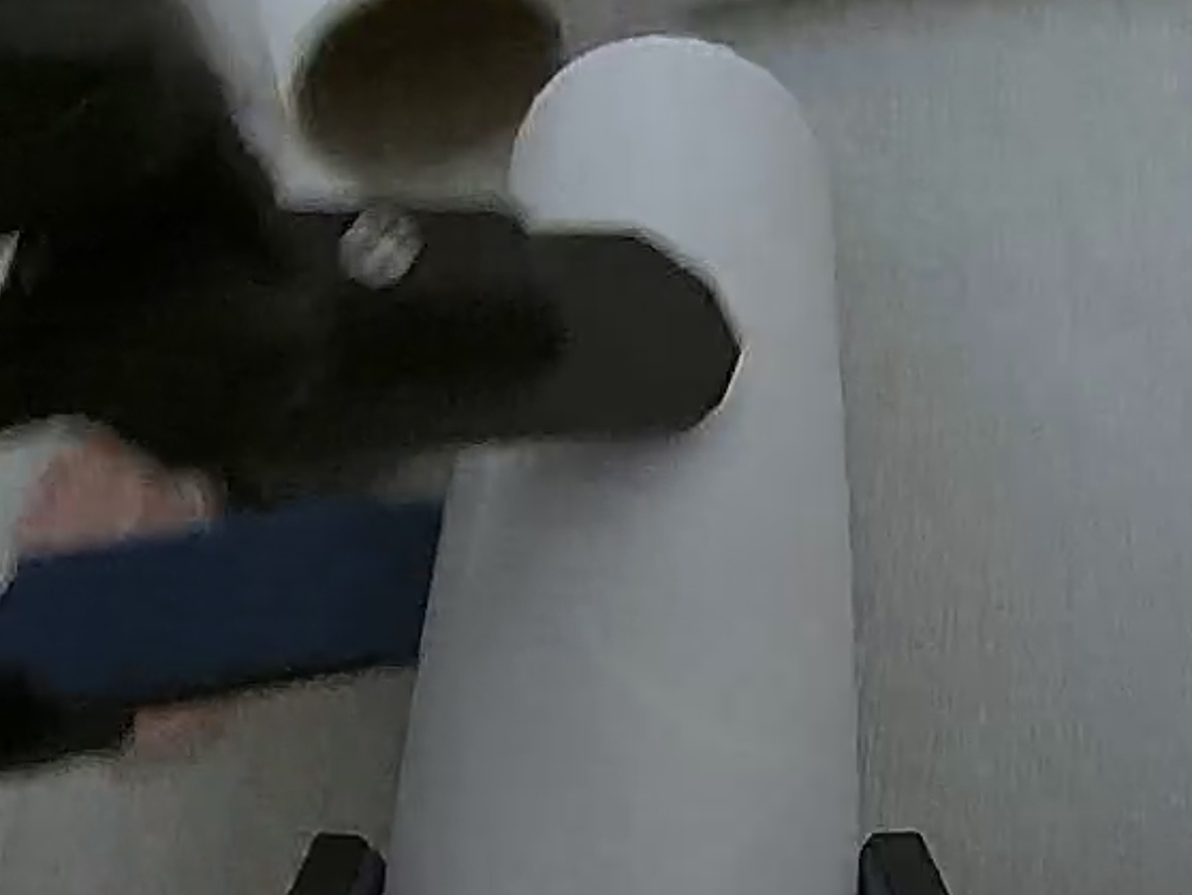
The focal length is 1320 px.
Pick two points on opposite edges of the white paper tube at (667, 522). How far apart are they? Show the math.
Real size ≈ 3.7 cm
Edges: (446, 514), (850, 529)
Size in the image = sqrt((850 - 446)^2 + (529 - 514)^2) = 404 px
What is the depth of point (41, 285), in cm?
6.6
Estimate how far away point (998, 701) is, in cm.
14.4
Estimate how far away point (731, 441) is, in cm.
11.7
